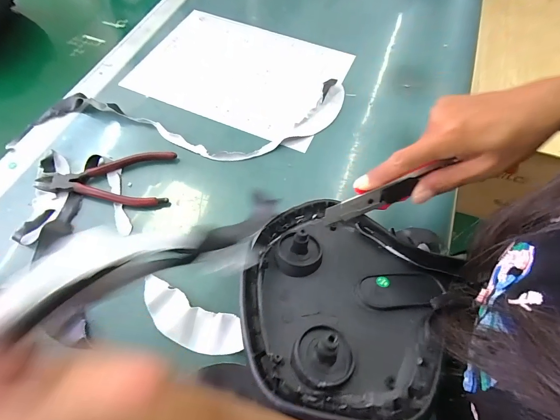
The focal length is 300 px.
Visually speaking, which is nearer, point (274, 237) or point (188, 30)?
point (274, 237)

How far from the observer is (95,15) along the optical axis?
3.708ft

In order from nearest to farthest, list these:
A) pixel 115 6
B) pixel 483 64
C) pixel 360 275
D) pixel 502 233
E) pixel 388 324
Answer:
pixel 502 233 < pixel 388 324 < pixel 360 275 < pixel 483 64 < pixel 115 6

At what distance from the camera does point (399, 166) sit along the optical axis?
241 mm

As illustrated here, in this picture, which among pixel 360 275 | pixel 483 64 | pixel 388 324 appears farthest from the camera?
pixel 483 64

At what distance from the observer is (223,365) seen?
267 mm

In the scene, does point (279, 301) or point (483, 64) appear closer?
point (279, 301)

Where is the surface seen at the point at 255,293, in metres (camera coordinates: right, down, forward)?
(-0.020, 0.069, 0.248)

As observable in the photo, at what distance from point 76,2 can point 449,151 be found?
4.502 feet

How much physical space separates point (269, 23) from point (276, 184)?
49.5 centimetres

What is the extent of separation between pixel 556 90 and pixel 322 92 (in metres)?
0.254

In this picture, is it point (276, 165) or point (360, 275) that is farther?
point (276, 165)

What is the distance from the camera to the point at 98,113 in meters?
0.423

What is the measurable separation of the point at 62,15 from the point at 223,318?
130.7cm

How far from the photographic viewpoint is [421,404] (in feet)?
0.568

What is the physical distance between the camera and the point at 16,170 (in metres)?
0.373

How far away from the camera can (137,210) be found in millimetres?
344

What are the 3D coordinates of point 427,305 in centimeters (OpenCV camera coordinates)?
(11.5, 7.5, 23.7)

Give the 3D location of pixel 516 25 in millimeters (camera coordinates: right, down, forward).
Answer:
(615, -480, 787)

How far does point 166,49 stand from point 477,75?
29.18 inches

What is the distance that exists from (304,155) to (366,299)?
0.207m

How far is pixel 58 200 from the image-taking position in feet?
1.129

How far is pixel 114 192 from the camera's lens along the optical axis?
35.2cm
